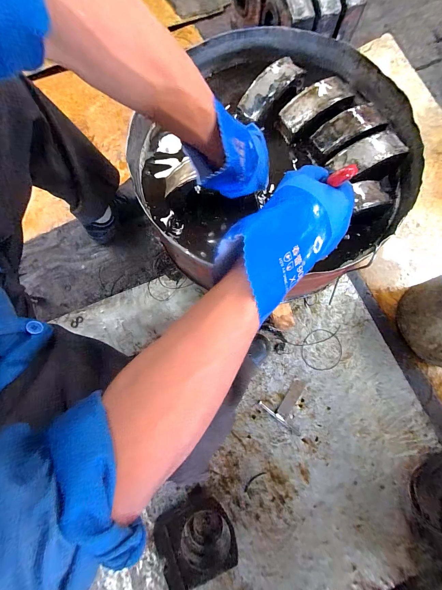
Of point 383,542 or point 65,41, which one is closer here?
point 65,41

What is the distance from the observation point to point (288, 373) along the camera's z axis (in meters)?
0.796

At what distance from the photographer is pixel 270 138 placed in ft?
1.918

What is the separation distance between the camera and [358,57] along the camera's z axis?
571mm

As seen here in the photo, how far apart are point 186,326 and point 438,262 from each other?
1028mm

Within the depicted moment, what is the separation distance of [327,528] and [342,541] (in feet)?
0.146

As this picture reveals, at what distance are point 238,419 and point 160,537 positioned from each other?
1.220 feet

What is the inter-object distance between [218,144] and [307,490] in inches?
35.55

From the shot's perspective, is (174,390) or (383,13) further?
(383,13)

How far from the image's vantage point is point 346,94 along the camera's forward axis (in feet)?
1.829

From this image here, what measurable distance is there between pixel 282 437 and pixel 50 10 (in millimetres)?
913

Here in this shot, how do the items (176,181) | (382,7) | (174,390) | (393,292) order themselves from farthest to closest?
(382,7) → (393,292) → (176,181) → (174,390)

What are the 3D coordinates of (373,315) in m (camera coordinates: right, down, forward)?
(0.481, 0.066, 0.815)

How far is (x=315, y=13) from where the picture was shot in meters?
0.661

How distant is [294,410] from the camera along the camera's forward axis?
2.582 feet

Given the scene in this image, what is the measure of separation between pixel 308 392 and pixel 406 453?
308 mm

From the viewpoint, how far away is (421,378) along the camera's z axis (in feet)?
2.549

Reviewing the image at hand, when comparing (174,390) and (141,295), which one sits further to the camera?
(141,295)

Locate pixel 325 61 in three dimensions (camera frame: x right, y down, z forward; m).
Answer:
(0.240, -0.536, 0.596)

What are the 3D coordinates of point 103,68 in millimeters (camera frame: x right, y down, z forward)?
(-107, -205, 235)

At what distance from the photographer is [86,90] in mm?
1027

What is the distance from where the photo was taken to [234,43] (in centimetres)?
58.3

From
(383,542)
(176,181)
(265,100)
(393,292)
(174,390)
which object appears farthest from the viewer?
(393,292)
